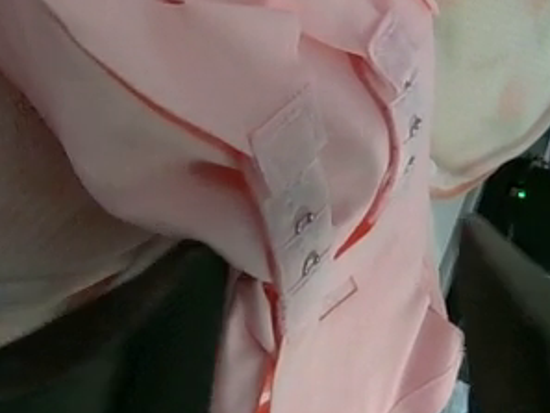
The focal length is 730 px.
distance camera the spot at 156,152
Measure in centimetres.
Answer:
roughly 12.2 centimetres
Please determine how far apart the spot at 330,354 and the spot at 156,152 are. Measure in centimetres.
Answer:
roughly 11.2 centimetres
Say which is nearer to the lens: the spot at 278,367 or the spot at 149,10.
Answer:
the spot at 149,10
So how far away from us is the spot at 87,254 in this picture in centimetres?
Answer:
roughly 15.6 centimetres
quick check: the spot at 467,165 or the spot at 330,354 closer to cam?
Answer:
the spot at 330,354
